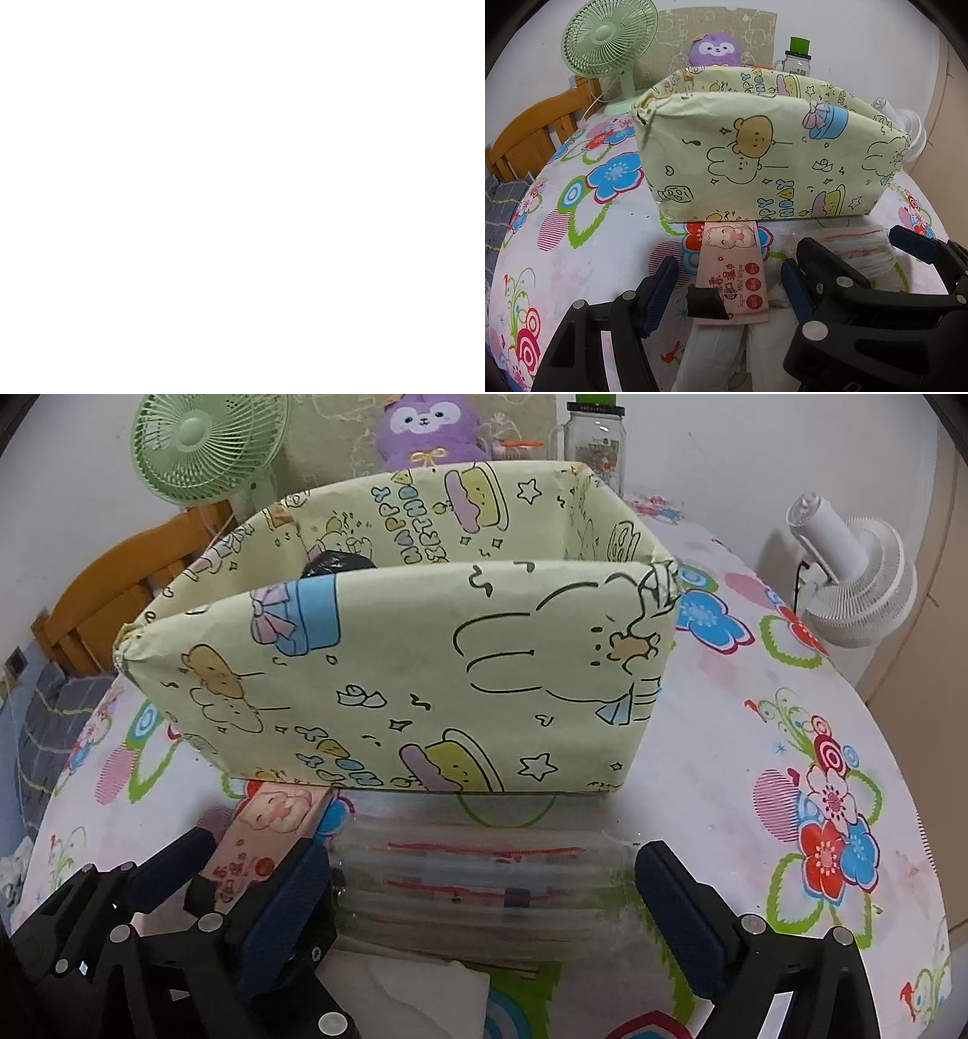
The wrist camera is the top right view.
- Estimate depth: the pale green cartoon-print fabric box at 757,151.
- The estimated depth of the pale green cartoon-print fabric box at 757,151 from the camera is 9 centimeters.
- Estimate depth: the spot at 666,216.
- The estimated depth of the spot at 666,216 from the camera is 14 centimeters.
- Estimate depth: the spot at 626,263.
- The estimated depth of the spot at 626,263 from the camera is 12 centimeters.
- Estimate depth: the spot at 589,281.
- The estimated depth of the spot at 589,281 from the camera is 11 centimeters.
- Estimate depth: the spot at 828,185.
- The estimated depth of the spot at 828,185 from the camera is 12 centimeters.
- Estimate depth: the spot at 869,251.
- The estimated depth of the spot at 869,251 from the camera is 11 centimeters.
